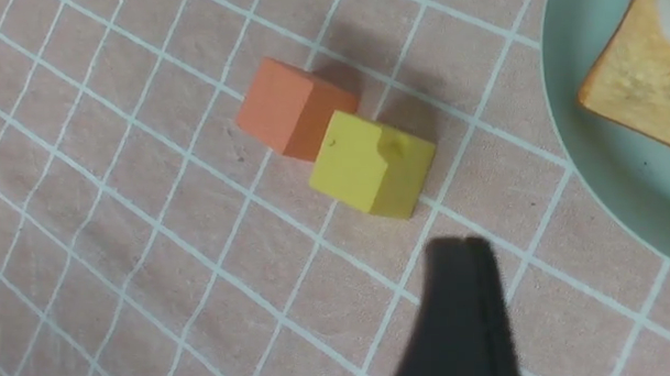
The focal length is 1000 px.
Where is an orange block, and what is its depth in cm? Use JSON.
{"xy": [290, 100], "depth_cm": 44.1}
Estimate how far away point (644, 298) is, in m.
0.369
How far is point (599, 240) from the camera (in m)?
0.384
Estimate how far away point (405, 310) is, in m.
0.426
